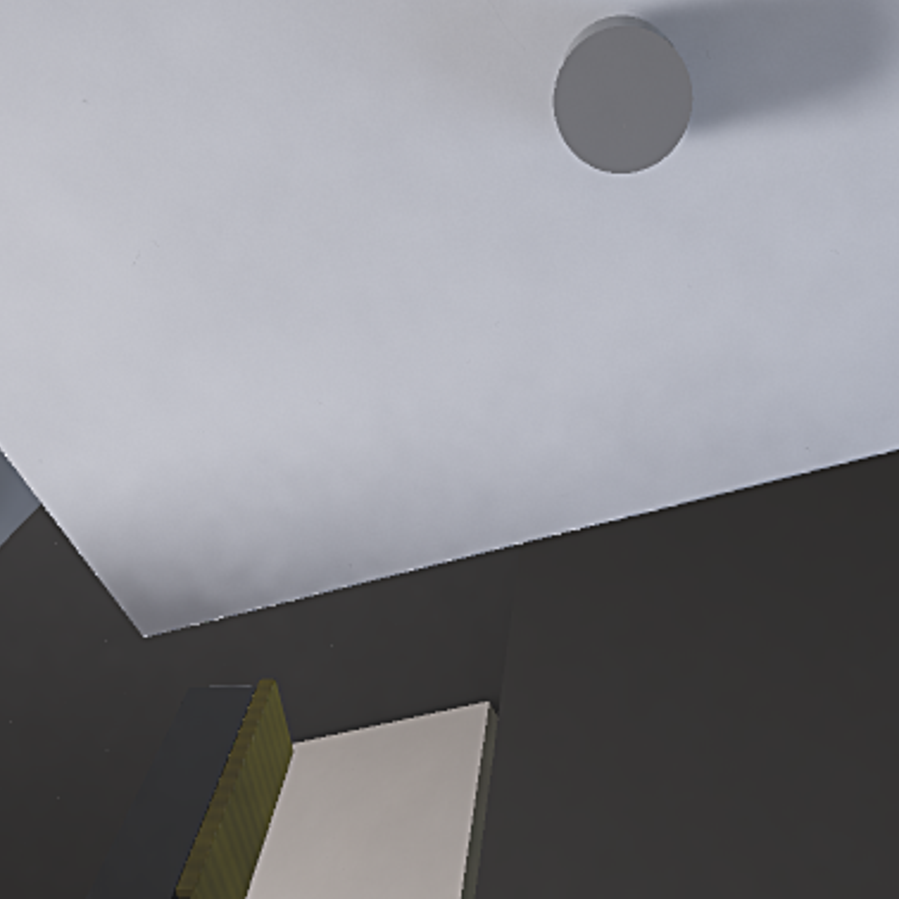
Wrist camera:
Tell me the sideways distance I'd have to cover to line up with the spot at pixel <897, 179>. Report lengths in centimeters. Right by 7.9 centimeters
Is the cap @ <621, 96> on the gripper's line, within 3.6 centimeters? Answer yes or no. No
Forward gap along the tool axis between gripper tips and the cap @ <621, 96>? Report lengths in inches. Roughly 4.7 inches
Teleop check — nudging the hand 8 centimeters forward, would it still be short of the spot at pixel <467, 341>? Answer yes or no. Yes
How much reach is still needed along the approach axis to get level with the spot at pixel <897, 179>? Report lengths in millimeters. Roughly 147 millimeters
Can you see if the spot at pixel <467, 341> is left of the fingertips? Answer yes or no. Yes
